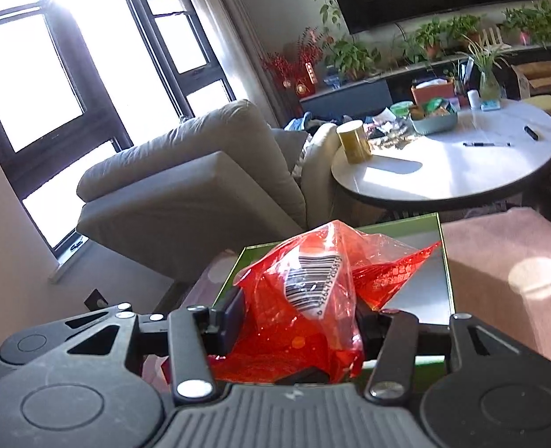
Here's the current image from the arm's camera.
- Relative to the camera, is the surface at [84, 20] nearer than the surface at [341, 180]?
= no
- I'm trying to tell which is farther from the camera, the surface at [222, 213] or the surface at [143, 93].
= surface at [143, 93]
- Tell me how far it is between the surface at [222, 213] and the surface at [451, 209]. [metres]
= 0.50
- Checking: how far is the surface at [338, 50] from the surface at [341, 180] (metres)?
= 1.63
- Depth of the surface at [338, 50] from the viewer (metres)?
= 2.10
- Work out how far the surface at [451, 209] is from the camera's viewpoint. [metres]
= 0.65
